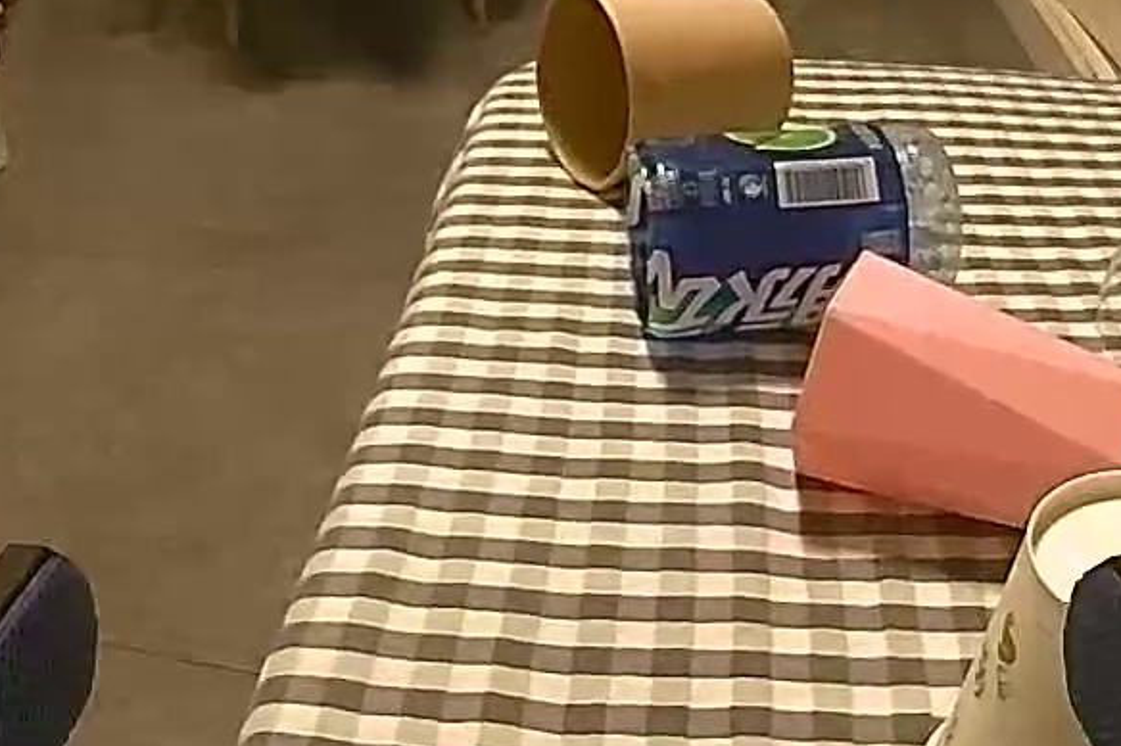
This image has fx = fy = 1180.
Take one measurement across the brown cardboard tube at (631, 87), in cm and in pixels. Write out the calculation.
Real size ≈ 11.4 cm
Edge pixels: (540, 87), (791, 87)
Apparent size = 791 − 540 = 251 px
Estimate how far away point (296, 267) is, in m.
1.420
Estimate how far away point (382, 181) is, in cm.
161.4
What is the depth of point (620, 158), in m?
0.512
